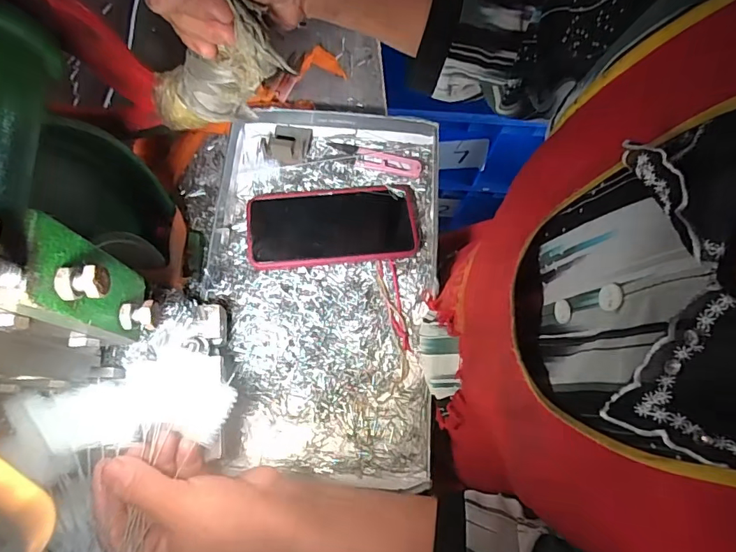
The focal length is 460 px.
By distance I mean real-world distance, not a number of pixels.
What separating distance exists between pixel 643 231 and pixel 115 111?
376 millimetres

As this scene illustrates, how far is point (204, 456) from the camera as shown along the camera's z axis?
1.086 feet

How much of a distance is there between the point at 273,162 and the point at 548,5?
281mm

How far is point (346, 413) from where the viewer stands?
412 mm

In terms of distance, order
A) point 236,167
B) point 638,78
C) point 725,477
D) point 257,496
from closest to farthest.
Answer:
point 725,477 < point 638,78 < point 257,496 < point 236,167

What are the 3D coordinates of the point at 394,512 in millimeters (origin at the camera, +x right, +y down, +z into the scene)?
(17, 155, 303)

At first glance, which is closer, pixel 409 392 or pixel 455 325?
pixel 455 325

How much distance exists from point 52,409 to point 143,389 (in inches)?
2.14

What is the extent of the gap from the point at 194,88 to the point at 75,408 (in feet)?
0.756

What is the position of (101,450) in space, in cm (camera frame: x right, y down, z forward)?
(-17.4, 11.4, 30.1)

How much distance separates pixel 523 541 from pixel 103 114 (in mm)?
436

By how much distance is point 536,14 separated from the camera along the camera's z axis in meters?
0.317

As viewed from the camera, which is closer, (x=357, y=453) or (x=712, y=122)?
(x=712, y=122)

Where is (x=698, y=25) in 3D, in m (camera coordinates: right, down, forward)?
(0.151, -0.114, 0.211)

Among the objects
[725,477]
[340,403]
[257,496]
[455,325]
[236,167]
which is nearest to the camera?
[725,477]

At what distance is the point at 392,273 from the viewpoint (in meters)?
0.453

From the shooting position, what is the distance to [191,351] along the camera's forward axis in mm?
353

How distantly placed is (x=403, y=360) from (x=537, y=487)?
185 mm

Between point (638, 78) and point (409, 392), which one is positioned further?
point (409, 392)

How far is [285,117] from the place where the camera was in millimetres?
483

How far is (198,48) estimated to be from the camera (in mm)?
282

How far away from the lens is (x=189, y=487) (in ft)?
0.921

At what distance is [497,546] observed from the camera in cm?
28.9
